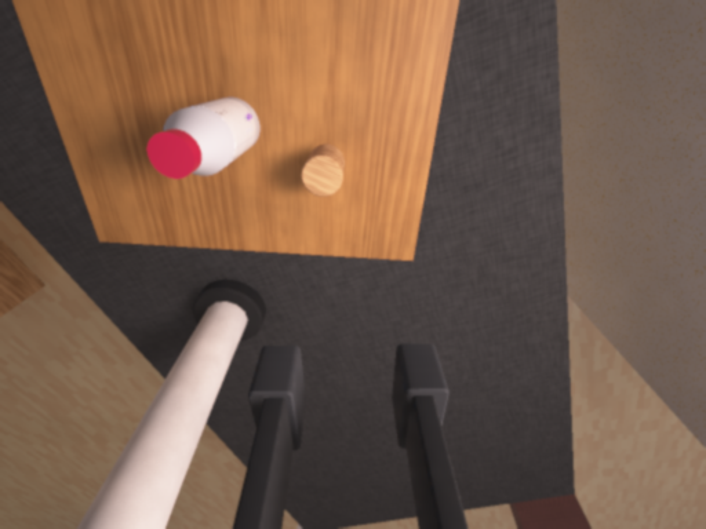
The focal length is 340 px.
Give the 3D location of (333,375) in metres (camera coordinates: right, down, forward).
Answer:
(-0.031, 0.171, 0.522)

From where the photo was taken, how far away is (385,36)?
0.973 feet

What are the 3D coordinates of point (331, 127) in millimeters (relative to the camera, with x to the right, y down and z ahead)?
(-21, -136, 336)

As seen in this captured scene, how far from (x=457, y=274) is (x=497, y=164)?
0.139 m

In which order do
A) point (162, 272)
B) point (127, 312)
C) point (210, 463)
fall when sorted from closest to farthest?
point (162, 272)
point (127, 312)
point (210, 463)

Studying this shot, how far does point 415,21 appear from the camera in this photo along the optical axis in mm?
291

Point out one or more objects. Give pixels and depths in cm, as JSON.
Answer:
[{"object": "bottle", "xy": [203, 138], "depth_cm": 23.6}, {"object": "cylinder", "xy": [323, 170], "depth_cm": 30.4}]

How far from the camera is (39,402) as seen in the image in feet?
5.231

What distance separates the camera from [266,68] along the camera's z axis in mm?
310

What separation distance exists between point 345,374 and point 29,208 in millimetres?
448

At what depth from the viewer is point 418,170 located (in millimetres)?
356

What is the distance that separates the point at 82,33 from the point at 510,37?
0.379 metres

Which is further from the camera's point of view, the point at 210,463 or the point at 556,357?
the point at 210,463

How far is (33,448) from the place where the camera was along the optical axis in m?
1.789

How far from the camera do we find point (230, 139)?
0.854 ft

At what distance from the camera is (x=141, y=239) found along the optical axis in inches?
15.85

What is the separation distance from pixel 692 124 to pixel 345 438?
0.749 metres

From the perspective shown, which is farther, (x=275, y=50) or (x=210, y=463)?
(x=210, y=463)
